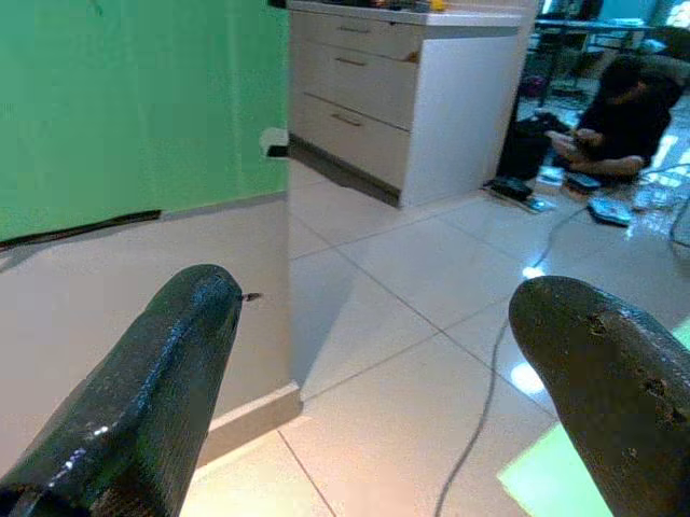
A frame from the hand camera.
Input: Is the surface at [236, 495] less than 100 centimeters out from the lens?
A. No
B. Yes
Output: B
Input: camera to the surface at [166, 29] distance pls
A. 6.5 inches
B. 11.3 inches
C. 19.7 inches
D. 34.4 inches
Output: C
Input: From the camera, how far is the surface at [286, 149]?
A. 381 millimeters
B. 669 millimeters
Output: B
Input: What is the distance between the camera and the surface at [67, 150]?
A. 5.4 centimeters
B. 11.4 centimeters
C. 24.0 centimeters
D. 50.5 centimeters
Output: D
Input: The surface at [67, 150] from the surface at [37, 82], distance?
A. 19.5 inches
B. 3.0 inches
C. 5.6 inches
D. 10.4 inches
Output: B
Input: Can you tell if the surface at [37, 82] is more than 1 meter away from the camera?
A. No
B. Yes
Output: A
